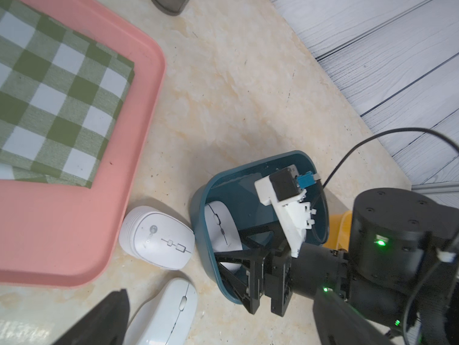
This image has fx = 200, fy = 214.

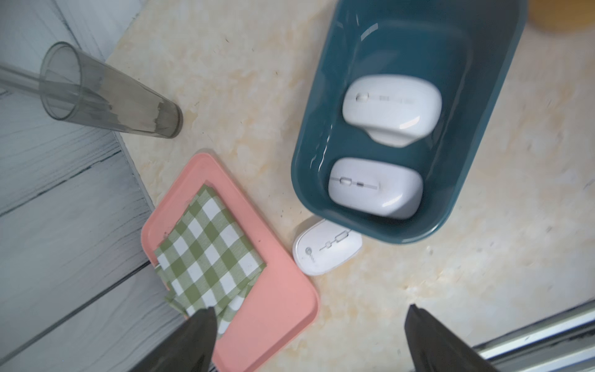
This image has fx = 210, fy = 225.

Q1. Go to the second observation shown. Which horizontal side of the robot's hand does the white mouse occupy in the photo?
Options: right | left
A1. right

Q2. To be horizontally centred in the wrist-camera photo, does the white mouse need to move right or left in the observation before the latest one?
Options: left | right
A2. right

